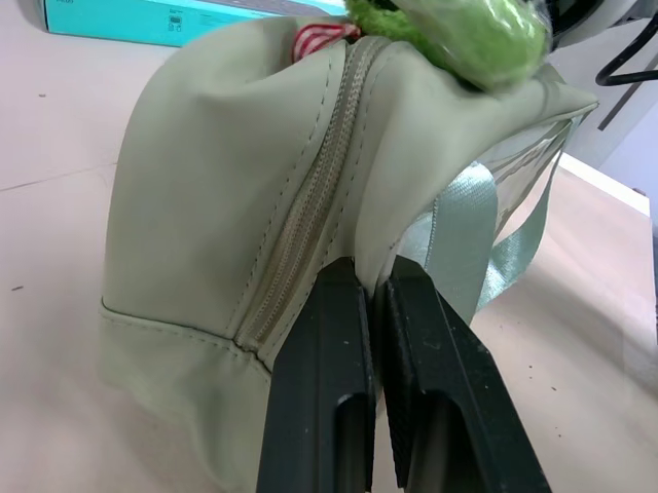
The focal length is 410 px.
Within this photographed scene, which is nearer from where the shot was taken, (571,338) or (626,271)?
(571,338)

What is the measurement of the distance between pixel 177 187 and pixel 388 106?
0.183 ft

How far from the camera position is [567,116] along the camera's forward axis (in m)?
0.130

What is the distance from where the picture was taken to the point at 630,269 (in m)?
0.433

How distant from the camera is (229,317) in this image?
0.363 ft

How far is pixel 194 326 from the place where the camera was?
0.371ft

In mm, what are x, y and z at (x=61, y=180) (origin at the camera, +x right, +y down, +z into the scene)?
(-165, -40, 243)

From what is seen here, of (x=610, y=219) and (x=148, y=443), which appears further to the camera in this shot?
(x=610, y=219)

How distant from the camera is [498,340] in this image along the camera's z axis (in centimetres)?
27.0

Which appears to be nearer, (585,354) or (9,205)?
(9,205)

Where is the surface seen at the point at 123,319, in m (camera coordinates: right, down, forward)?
(-0.060, 0.021, 0.116)

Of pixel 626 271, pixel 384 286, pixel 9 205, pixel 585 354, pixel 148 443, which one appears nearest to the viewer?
pixel 384 286

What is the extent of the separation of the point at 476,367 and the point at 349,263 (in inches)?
1.44

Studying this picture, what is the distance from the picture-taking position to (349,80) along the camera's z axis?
0.094 m

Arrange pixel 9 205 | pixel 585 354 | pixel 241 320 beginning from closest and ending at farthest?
pixel 241 320, pixel 9 205, pixel 585 354

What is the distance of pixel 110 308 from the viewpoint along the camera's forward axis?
4.59 inches

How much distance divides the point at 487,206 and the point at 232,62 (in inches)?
3.11

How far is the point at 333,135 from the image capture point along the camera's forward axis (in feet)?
0.311

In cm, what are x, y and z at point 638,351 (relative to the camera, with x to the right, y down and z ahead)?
(24.6, 8.5, 32.0)

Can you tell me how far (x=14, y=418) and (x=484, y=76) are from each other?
0.189m

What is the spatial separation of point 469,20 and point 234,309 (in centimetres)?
9.2

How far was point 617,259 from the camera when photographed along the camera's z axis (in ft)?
1.451

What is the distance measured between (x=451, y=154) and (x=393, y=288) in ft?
0.106
